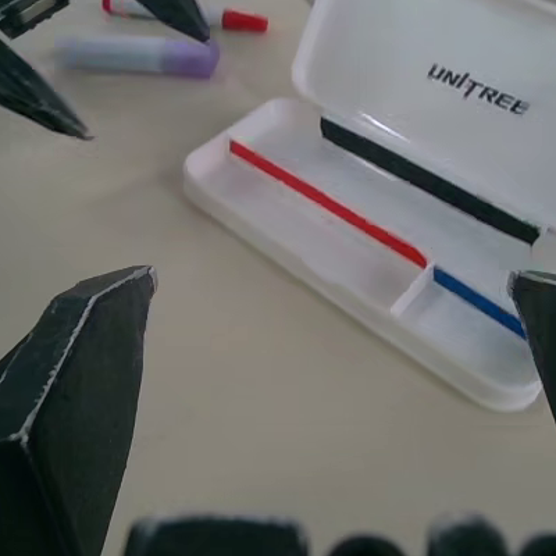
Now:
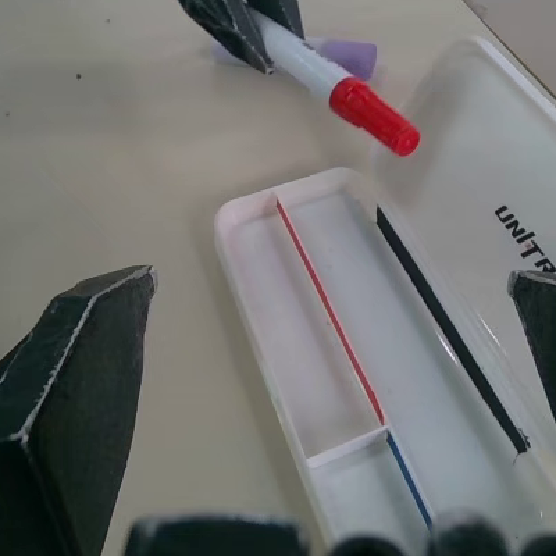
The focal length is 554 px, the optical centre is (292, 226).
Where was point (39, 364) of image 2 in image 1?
on the gripper
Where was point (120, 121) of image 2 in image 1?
out of view
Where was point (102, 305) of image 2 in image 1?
on the gripper
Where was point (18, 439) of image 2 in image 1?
on the gripper
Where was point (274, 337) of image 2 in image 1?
hidden
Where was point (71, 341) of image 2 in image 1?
on the gripper
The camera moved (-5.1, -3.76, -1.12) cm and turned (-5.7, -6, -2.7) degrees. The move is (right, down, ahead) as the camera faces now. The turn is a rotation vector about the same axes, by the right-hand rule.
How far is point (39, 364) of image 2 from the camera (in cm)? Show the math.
Match in image 1: it moves with the camera, so can't triangulate
Depth ≈ 6.4 cm
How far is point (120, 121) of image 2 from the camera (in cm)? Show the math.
Match in image 1: out of view, so can't triangulate
Depth ≈ 34.3 cm
